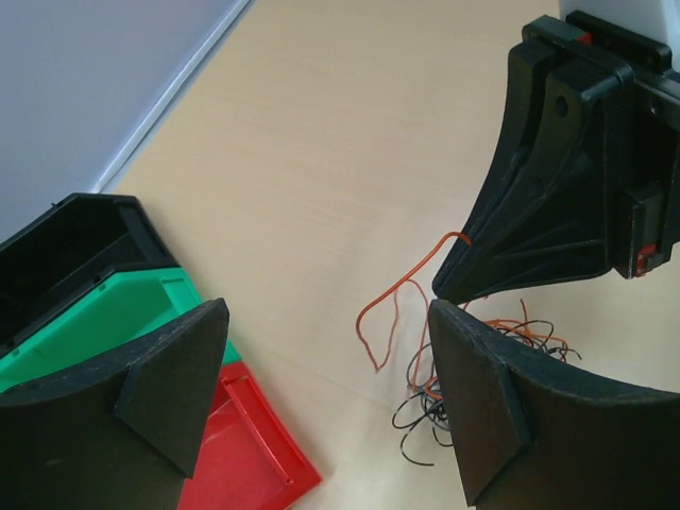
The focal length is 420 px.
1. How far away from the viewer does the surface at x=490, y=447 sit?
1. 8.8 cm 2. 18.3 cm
1
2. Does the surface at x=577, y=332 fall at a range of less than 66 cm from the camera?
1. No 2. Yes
2
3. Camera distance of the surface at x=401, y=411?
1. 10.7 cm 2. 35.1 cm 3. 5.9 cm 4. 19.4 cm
2
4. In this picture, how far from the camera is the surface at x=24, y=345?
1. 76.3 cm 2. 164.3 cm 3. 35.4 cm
3
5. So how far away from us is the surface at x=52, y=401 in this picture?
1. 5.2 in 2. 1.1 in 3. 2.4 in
3
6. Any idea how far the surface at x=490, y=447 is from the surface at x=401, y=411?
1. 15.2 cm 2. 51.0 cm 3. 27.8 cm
3
